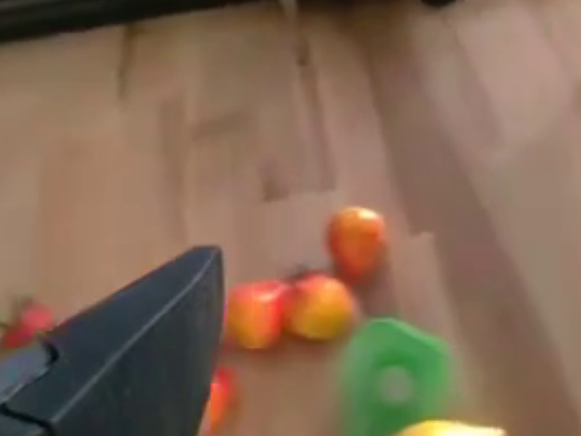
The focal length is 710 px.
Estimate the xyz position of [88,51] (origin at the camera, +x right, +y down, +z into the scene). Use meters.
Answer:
(-0.140, -0.118, 0.504)

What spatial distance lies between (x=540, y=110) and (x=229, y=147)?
0.191m

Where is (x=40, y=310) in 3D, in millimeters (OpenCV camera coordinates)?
(-123, 45, 374)

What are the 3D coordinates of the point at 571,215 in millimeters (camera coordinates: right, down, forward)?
(152, -1, 372)

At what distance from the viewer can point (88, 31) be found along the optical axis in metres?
0.517

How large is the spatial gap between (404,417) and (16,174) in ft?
0.920

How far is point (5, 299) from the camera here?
0.400 metres

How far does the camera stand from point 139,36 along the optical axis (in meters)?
0.506

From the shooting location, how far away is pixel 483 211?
383 mm

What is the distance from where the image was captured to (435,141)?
41.5cm

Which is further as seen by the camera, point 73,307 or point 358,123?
point 358,123

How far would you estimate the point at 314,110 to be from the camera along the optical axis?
1.453 feet

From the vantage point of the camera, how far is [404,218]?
389mm

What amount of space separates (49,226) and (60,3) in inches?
7.47

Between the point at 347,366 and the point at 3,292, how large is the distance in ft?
0.647

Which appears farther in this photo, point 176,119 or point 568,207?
point 176,119

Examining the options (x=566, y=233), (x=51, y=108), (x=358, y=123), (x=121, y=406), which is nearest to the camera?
(x=121, y=406)

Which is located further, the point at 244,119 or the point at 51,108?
the point at 51,108

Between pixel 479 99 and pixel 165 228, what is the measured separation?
203 mm

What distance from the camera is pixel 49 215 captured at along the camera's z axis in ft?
1.403

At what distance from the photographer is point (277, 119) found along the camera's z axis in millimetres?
443

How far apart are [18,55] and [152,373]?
486 mm

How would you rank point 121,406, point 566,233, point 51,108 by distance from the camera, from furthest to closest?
point 51,108, point 566,233, point 121,406
